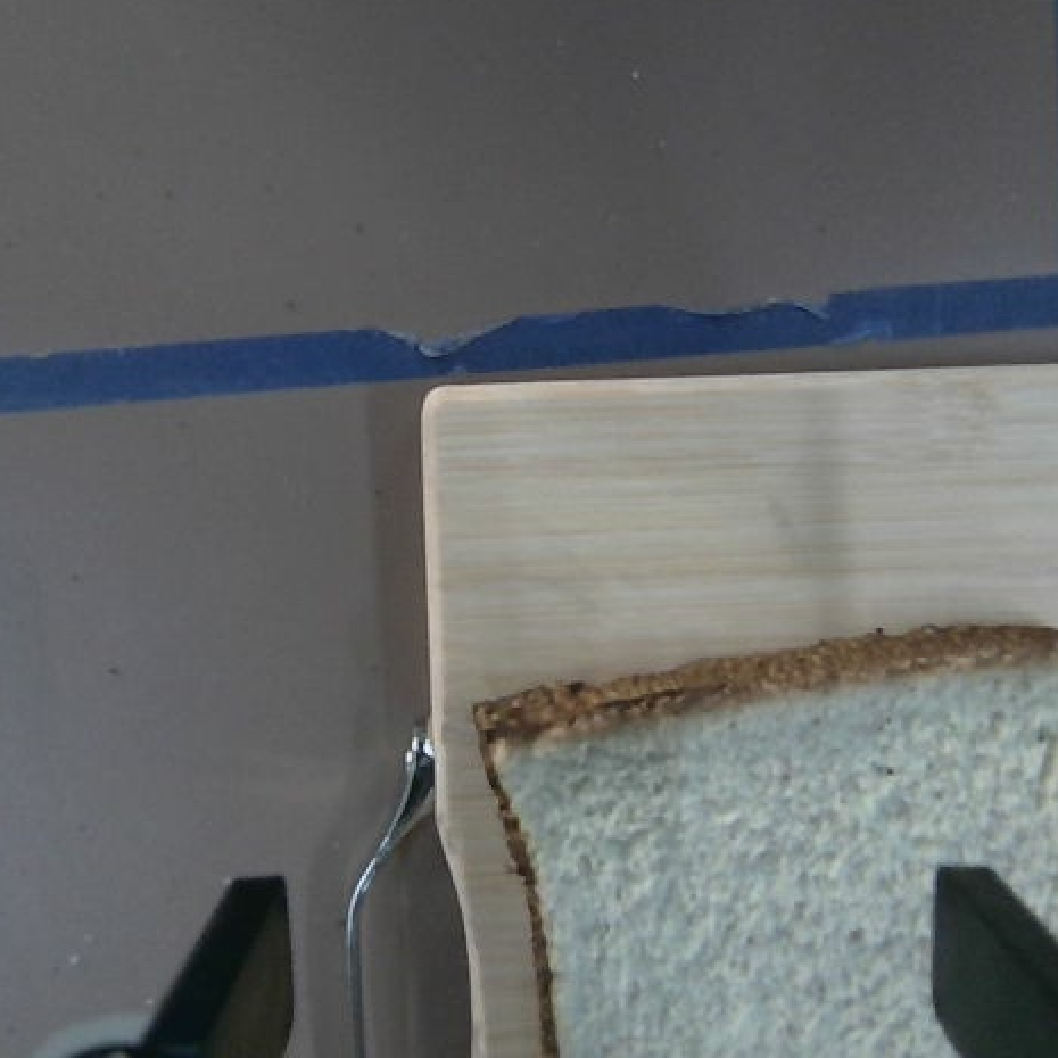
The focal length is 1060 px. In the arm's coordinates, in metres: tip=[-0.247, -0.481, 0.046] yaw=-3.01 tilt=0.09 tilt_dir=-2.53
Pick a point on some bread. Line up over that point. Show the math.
Bread: at (731, 829)
Where the gripper would land: (587, 845)
Offset right in the image ≈ 0.024 m
Offset up in the image ≈ 0.002 m
Image right, in the arm's axes = (cos(yaw), sin(yaw)) = (cos(-3.01), sin(-3.01)) = (-0.991, -0.131)
Image up, in the arm's axes = (-sin(yaw), cos(yaw)) = (0.131, -0.991)
Move = offset right × image right + offset up × image up = 0.024 × (-0.991, -0.131) + 0.002 × (0.131, -0.991) = (-0.024, -0.005) m
Goal = tip + move = (-0.247, -0.481) + (-0.024, -0.005) = (-0.271, -0.486) m
Distance to move = √((-0.024)² + (-0.005)²) = 0.025 m
Lined up before moving (within 0.02 m)? 0.025 ≥ 0.02, so no
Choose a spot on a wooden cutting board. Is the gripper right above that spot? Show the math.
Wooden cutting board: at (640, 524)
Where the gripper would land: (587, 845)
Offset right in the image ≈ 0.012 m
Offset up in the image ≈ 0.053 m
Image right, in the arm's axes = (cos(yaw), sin(yaw)) = (cos(-3.01), sin(-3.01)) = (-0.991, -0.131)
Image up, in the arm's axes = (-sin(yaw), cos(yaw)) = (0.131, -0.991)
Move = offset right × image right + offset up × image up = 0.012 × (-0.991, -0.131) + 0.053 × (0.131, -0.991) = (-0.005, -0.054) m
Goal = tip + move = (-0.247, -0.481) + (-0.005, -0.054) = (-0.252, -0.535) m
Distance to move = √((-0.005)² + (-0.054)²) = 0.054 m
Lined up (within 0.02 m)? 0.054 ≥ 0.02, so no
